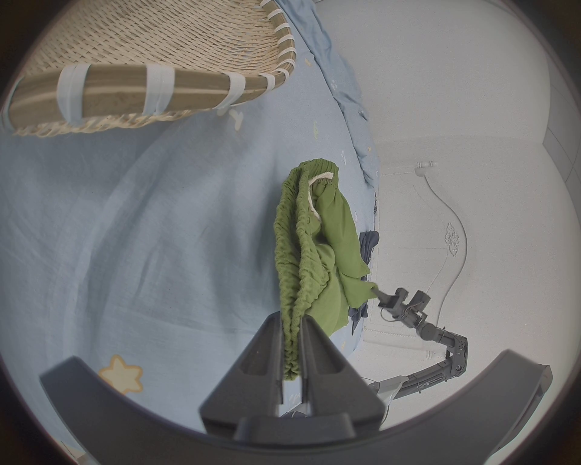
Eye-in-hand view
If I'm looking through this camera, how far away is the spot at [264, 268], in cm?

Maybe 17.3 cm.

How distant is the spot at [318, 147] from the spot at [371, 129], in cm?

Roughly 163.9 cm in a straight line.

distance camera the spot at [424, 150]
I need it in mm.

Looks like 1130 mm.

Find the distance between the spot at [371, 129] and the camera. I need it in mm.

It's roughly 1379 mm from the lens.

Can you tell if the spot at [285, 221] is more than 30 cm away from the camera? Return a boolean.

False

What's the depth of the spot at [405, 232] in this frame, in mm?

919 mm from the camera.

